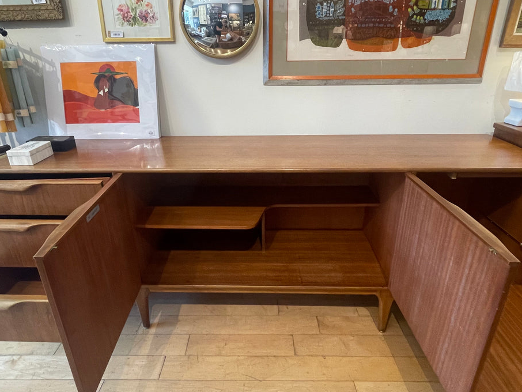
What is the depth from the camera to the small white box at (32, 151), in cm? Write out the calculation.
Edge pixels: (9, 162), (51, 144)
True size across the line of sight ≈ 16.3 cm
Size in pixels = √((51 − 9)² + (162 − 144)²) = 46 px
Focal length ≈ 310 px
Depth = focal length × true size / size in pixels = 310 × 16.3 / 46 = 109.8 cm
